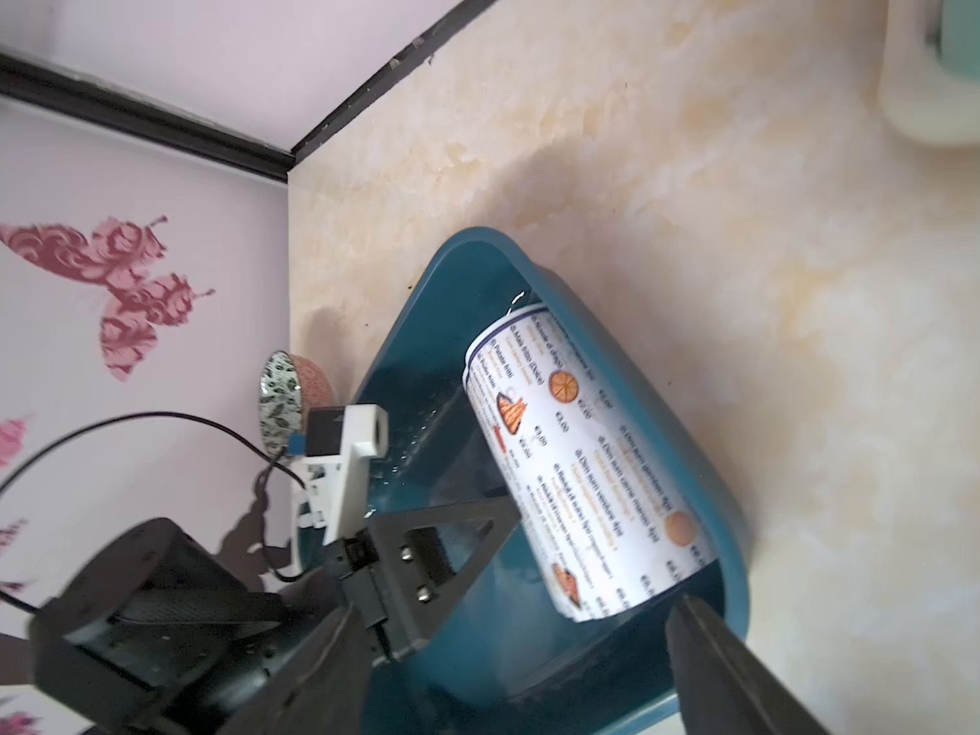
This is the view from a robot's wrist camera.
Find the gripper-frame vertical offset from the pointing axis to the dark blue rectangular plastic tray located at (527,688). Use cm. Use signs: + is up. -23.2
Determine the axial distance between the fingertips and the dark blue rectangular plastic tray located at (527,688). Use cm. 12.5
